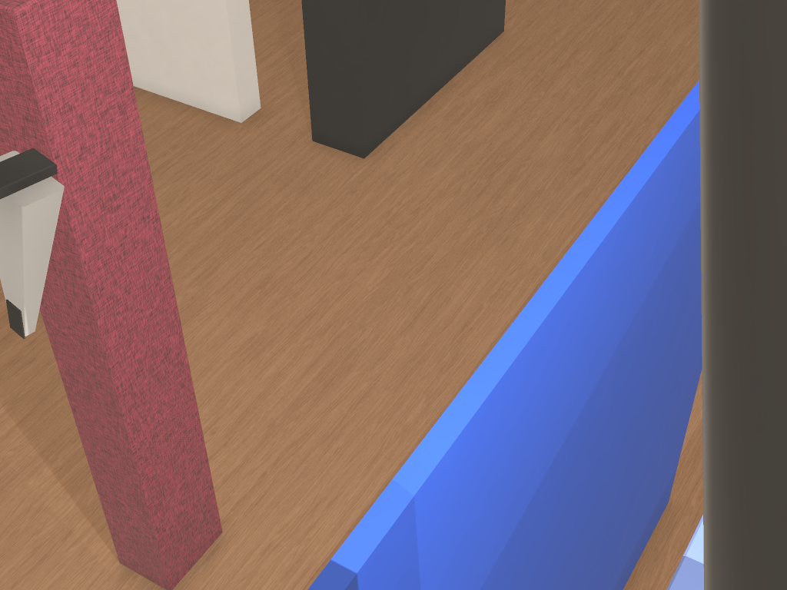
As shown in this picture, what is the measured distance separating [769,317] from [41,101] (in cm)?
108.4

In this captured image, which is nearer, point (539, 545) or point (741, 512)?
point (741, 512)

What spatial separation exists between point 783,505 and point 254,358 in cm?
202.1

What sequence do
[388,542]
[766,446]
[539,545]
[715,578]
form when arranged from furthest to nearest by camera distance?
[539,545], [388,542], [715,578], [766,446]

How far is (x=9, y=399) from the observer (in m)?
2.22

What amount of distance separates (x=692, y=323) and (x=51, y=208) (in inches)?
46.34

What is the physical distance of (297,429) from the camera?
2149 millimetres

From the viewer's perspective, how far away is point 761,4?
0.774 feet

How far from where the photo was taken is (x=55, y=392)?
2.24 metres

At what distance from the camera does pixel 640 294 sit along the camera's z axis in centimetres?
114.3

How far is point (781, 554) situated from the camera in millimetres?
339

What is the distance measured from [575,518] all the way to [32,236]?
89.3cm

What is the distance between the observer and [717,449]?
34.0 centimetres

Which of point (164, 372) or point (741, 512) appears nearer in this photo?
point (741, 512)

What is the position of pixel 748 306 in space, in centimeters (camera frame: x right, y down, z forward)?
(9.5, 0.3, 29.0)

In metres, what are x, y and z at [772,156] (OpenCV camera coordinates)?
(0.090, -0.033, 0.256)

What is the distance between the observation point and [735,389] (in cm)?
31.5

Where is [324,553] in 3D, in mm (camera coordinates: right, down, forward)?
(-123, 463, 1929)

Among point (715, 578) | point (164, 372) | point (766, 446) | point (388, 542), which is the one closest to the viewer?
point (766, 446)

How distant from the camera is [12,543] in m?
1.96

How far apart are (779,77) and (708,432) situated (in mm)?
143

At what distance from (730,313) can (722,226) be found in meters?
0.03
